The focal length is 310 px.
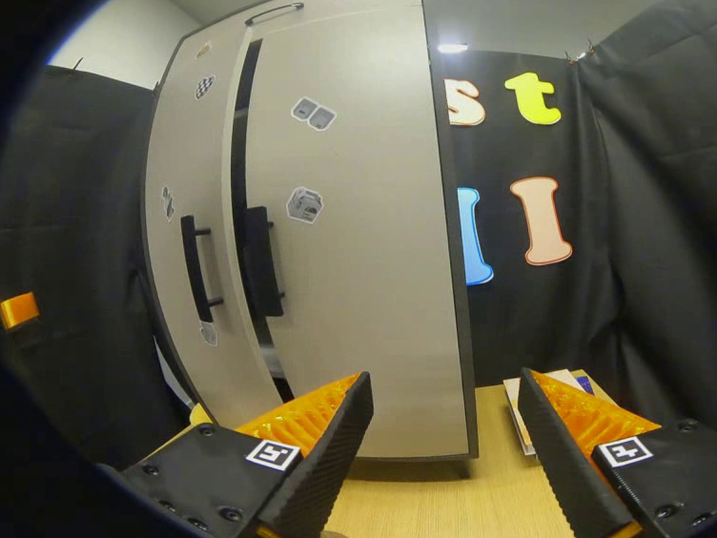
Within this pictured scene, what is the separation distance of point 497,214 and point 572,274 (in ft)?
1.146

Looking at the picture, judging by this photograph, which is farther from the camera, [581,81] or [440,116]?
[581,81]

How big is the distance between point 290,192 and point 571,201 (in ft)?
2.936

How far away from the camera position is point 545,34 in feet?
2.466

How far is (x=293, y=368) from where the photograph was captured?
15.54 inches

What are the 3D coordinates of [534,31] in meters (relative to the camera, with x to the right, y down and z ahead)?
(0.679, -1.215, 0.769)

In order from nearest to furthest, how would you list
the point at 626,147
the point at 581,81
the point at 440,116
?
the point at 440,116 < the point at 626,147 < the point at 581,81

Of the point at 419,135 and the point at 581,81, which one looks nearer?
the point at 419,135

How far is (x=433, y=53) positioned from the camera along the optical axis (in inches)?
11.23

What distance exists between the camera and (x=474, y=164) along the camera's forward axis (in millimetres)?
817

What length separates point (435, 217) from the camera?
33.0 centimetres

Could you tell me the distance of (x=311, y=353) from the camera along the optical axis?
15.30 inches

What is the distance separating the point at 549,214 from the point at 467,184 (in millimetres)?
287

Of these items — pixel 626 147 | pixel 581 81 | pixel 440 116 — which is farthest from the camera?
pixel 581 81

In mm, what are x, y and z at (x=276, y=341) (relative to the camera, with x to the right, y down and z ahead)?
(-115, 109, 390)

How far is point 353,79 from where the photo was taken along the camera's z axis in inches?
12.05

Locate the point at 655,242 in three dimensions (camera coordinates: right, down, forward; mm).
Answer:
(809, -67, 535)

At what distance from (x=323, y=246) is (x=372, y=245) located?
5.8cm

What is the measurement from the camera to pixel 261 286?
0.335m

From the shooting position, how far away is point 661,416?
18.35 inches

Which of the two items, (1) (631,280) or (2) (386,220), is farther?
(1) (631,280)

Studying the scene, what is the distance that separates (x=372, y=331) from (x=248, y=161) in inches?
11.14

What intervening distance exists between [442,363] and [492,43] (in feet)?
4.463
